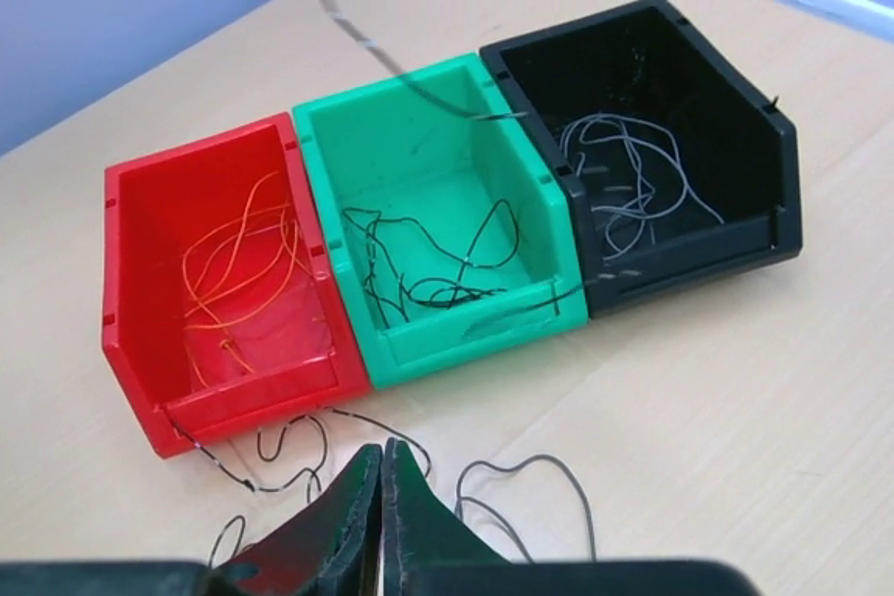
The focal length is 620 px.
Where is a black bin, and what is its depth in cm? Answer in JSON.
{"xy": [635, 61], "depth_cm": 39.4}
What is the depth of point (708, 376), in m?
0.325
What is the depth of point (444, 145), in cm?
41.4
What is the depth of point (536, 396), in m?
0.336
